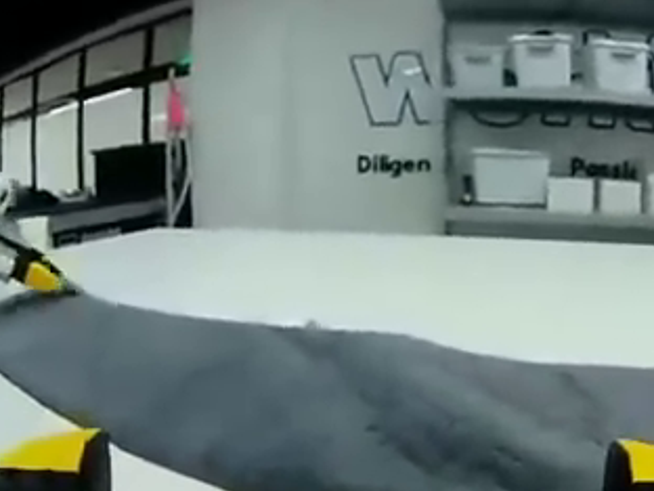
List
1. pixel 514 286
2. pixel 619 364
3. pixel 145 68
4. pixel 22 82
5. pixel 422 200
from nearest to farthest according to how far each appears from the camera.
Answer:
pixel 619 364, pixel 514 286, pixel 422 200, pixel 145 68, pixel 22 82

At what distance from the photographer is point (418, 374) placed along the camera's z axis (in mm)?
295

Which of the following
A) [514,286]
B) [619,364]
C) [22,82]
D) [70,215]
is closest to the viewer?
[619,364]

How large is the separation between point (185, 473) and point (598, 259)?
0.736 meters

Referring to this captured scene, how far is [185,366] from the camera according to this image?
1.066 ft

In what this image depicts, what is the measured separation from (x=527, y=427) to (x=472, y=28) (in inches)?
102.53

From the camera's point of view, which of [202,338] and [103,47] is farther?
[103,47]

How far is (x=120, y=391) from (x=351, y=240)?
0.708 metres

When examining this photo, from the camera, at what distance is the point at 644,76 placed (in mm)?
1534

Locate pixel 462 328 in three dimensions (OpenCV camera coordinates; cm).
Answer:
(12.7, 7.9, 40.2)

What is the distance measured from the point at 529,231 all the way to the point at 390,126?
3.394 ft

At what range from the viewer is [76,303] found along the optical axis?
18.81 inches

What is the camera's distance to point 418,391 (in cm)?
27.5

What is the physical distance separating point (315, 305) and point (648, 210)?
7.080 ft

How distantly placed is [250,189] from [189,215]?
0.513 m

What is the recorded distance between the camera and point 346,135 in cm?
271.8

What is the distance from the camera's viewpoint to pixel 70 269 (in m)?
0.700

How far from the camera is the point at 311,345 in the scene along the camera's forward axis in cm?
35.6

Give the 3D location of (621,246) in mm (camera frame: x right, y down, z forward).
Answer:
(607, 3, 773)

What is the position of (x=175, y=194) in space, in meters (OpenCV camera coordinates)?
(-1.036, -0.347, 2.890)

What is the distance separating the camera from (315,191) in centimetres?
284.7

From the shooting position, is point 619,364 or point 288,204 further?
point 288,204

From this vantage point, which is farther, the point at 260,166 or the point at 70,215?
the point at 260,166
